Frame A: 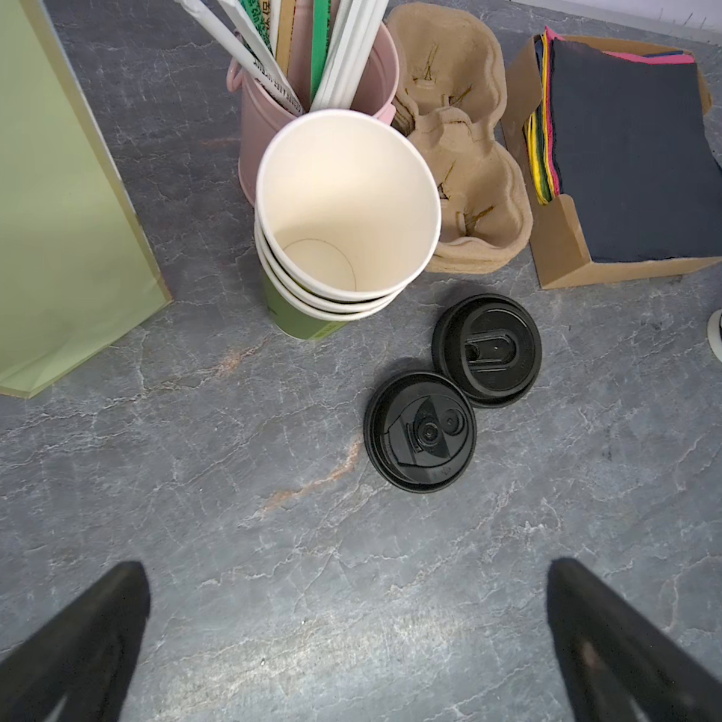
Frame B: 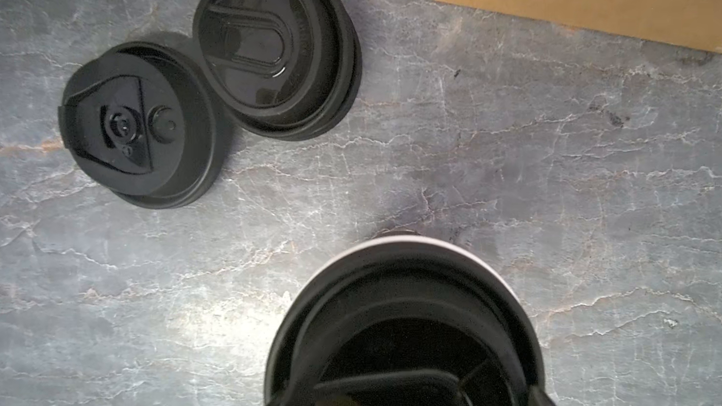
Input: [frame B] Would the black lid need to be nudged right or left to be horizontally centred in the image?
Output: right
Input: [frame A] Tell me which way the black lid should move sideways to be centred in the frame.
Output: left
